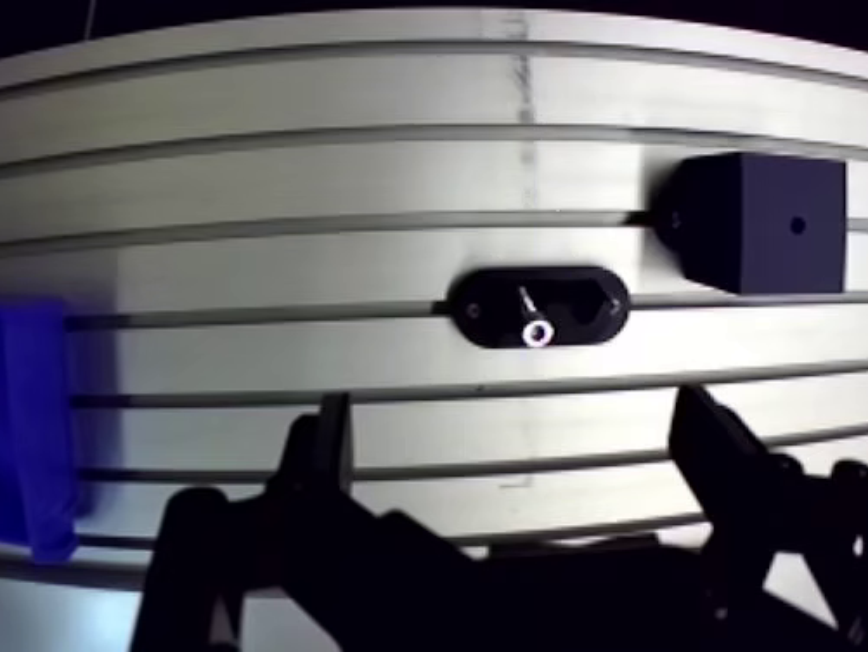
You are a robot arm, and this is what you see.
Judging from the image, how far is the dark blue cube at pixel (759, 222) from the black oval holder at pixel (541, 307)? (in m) 0.130 m
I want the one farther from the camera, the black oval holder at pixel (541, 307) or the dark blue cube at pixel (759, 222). The black oval holder
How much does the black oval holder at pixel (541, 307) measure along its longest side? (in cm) 11.4 cm
